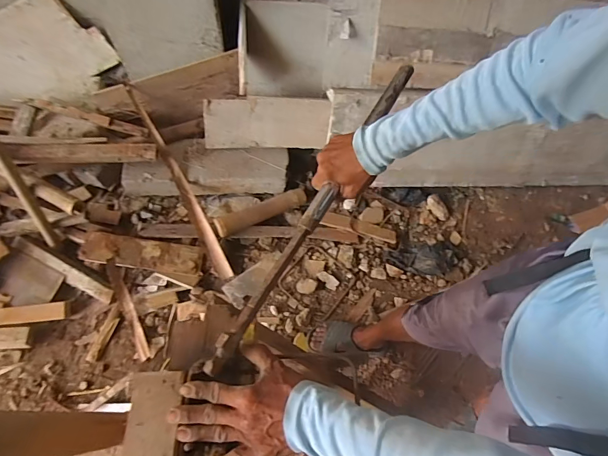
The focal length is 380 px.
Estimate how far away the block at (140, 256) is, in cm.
130.0
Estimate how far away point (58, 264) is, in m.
1.25
